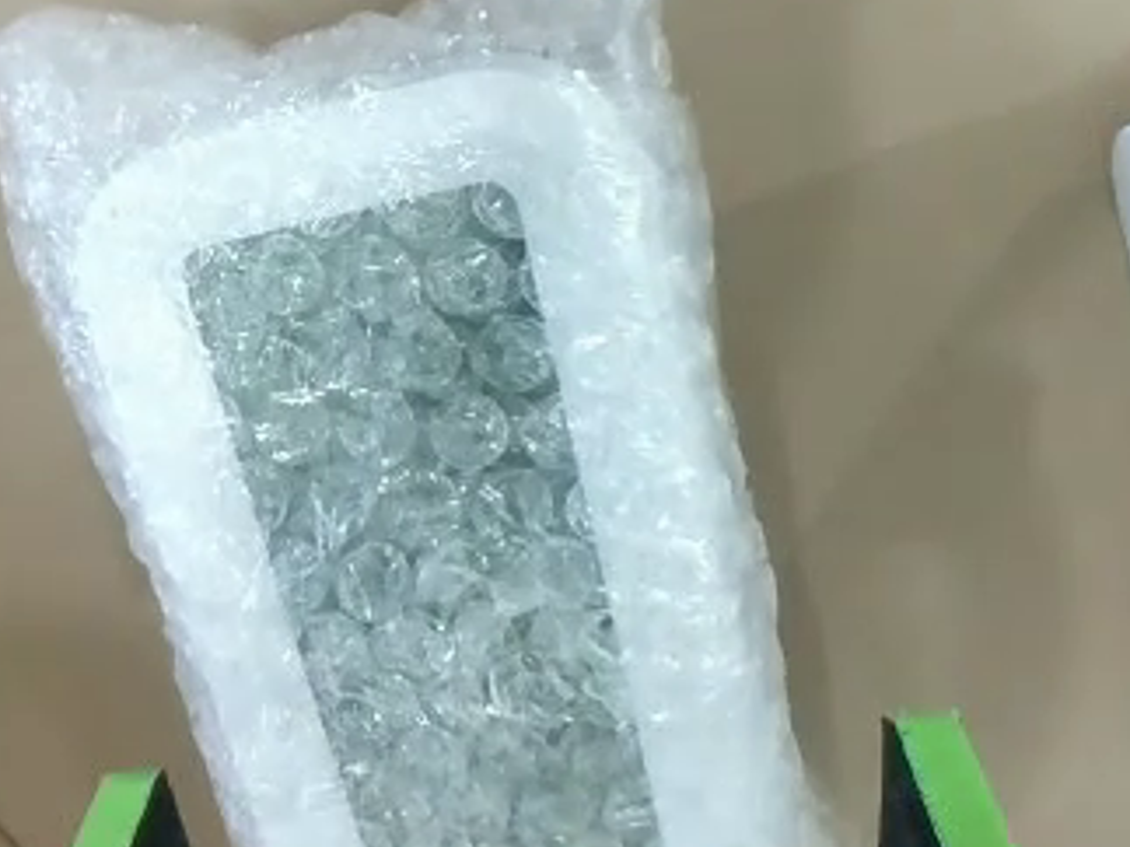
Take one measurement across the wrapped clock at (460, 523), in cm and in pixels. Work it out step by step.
Actual size ≈ 7.4 cm
Edges: (153, 580), (738, 473)
Size in the image = √((738 − 153)² + (580 − 473)²) = 595 px
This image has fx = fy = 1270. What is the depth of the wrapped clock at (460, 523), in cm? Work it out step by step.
Depth = focal length × actual size ÷ size in the image = 1270 × 7.4 ÷ 595 = 15.8 cm
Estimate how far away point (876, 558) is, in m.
0.209
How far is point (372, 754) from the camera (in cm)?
16.3
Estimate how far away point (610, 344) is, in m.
0.145
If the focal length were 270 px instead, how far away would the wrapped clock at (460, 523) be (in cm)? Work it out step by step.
Depth = focal length × actual size ÷ size in the image = 270 × 7.4 ÷ 595 = 3.4 cm
